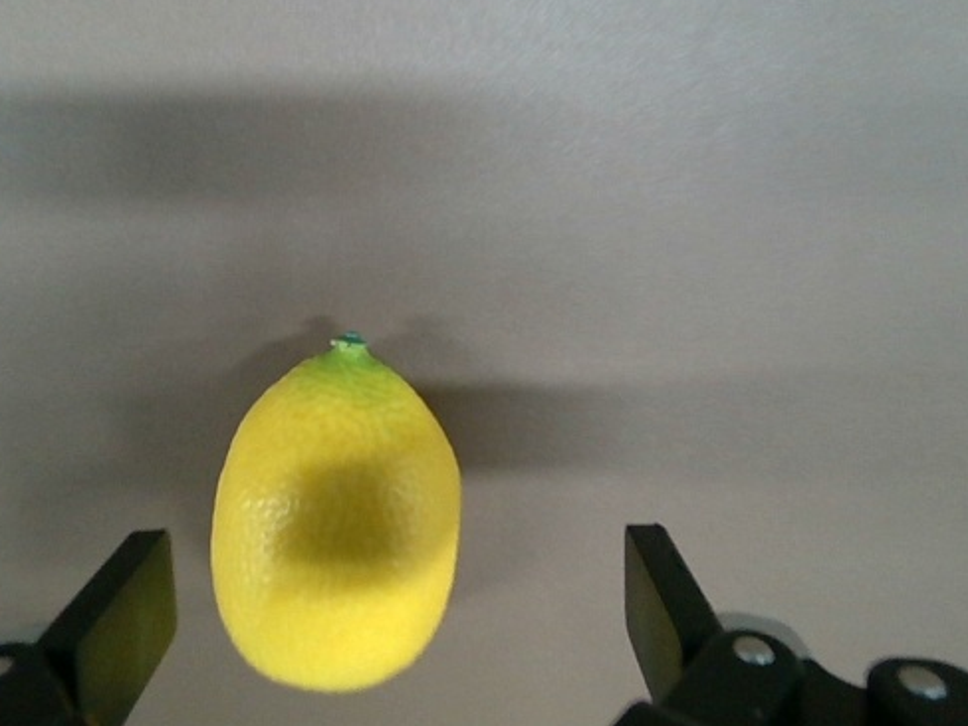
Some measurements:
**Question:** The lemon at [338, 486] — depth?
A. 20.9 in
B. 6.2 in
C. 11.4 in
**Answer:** B

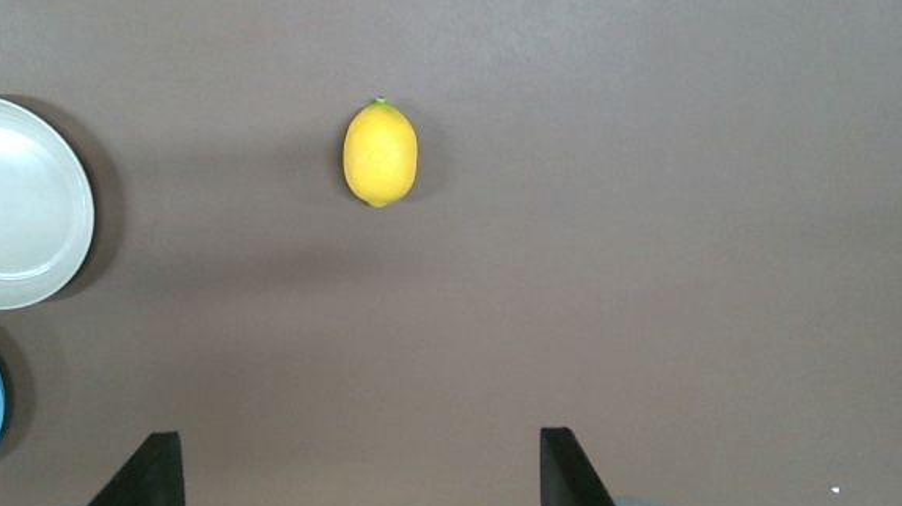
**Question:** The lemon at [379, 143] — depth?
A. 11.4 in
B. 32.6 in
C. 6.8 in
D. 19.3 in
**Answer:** D

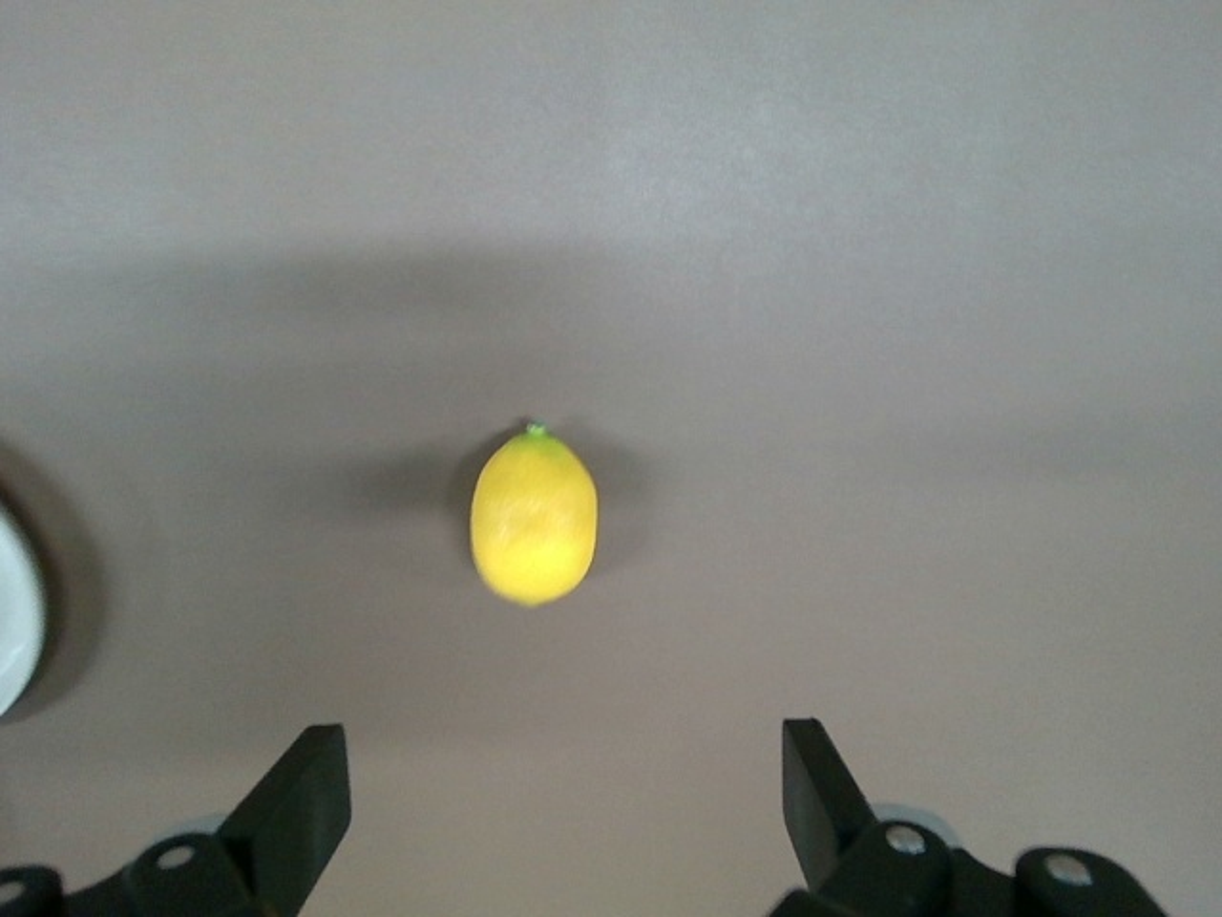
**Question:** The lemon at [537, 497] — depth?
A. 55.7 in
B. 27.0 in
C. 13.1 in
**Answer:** C

